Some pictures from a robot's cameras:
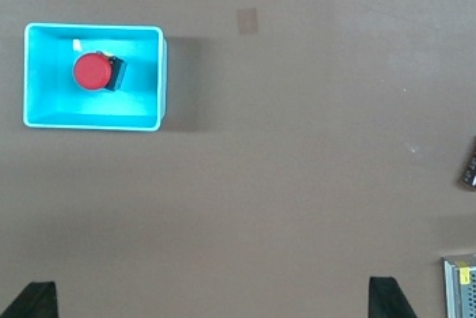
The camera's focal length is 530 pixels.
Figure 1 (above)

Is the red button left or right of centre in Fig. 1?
left

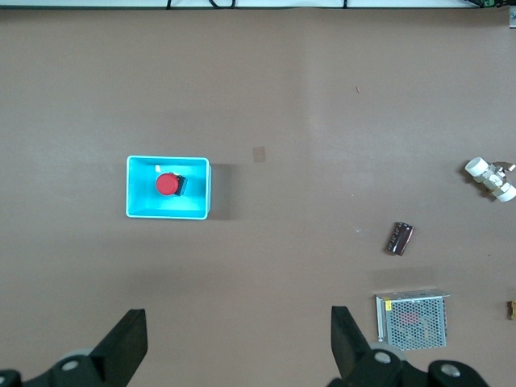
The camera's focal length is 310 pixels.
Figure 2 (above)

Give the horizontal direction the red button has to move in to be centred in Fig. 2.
right

